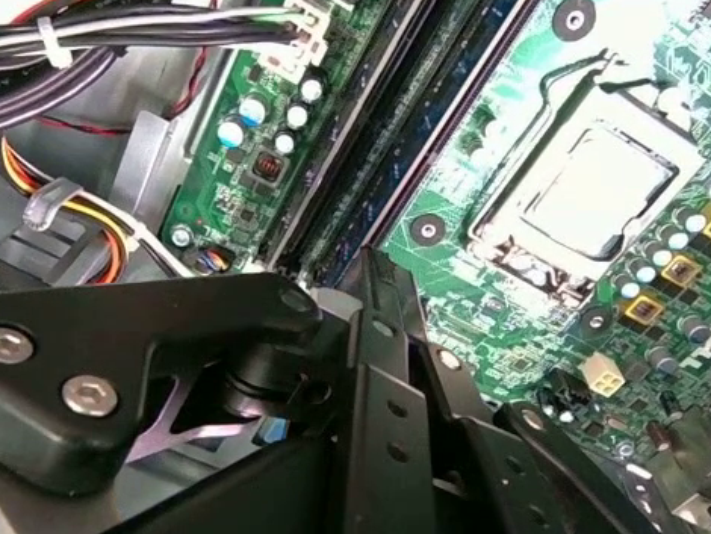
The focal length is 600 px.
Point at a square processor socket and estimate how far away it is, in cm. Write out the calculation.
Pixel: (608, 164)
Edges: (526, 280), (644, 104)
Span in pixels = √((644 − 526)² + (280 − 104)²) = 212 px
Actual span ≈ 6.6 cm
Depth = focal length × actual span ÷ span in pixels = 600 × 6.6 ÷ 212 = 18.7 cm
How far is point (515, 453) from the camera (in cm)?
9.7
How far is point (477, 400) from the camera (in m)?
0.120
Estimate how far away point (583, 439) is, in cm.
26.0
